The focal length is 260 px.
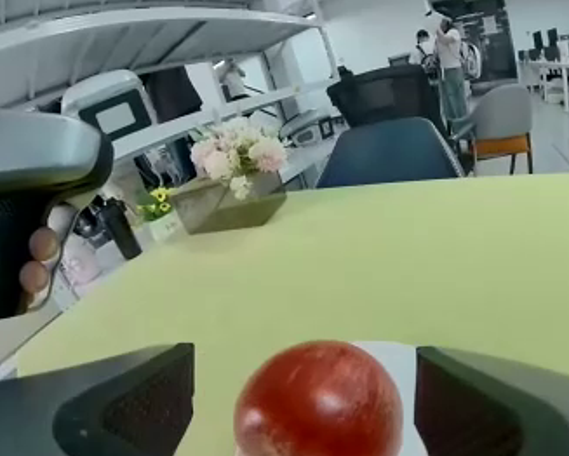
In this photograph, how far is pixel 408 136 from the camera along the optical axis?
25.90 inches

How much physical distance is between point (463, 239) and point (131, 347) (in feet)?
1.36

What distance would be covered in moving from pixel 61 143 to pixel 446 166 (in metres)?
0.71

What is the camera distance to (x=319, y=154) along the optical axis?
156.4 centimetres

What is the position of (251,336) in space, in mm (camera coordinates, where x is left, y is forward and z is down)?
(33, 248, 107)

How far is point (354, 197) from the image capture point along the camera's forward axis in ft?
1.50

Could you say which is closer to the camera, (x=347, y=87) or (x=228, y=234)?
(x=228, y=234)

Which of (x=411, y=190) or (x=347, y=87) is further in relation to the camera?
(x=347, y=87)

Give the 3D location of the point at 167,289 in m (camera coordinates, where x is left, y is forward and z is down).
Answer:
(0.180, 0.382, 0.096)

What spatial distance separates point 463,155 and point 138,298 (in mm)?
1599

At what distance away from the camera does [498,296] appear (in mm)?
183

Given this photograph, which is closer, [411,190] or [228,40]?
[411,190]

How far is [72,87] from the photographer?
0.69 metres

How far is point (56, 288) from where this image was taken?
60.0cm

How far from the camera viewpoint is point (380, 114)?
39.51 inches

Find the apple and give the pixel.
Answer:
[321,420]

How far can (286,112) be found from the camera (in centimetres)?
208.5

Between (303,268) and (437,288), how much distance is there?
155 mm
